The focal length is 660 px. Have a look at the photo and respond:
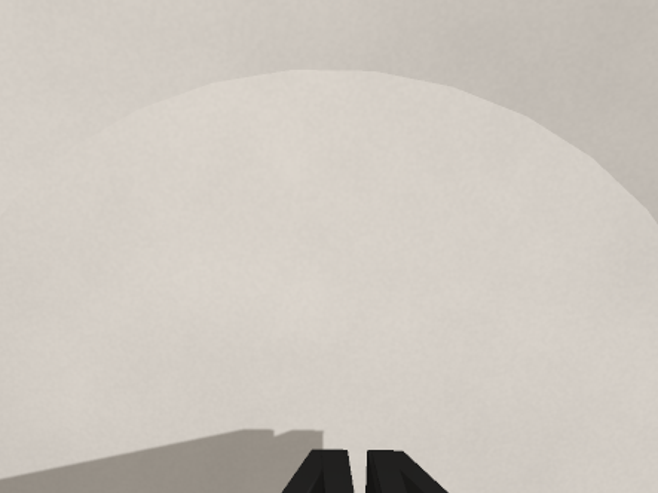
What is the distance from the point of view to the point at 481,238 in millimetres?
103

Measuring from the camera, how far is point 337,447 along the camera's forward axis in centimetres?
11.1

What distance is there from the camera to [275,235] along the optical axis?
0.10 meters

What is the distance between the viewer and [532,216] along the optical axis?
0.10 meters

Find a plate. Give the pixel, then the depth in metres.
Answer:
(278, 213), 0.101 metres

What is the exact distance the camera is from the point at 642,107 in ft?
0.32

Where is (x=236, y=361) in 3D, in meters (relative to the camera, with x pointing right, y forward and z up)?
(-0.015, 0.107, -0.019)

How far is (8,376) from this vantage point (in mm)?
106

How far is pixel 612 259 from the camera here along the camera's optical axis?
10.5 cm

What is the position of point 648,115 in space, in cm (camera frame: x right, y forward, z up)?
(4.5, 9.7, 1.9)

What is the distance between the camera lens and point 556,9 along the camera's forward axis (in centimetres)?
9.1
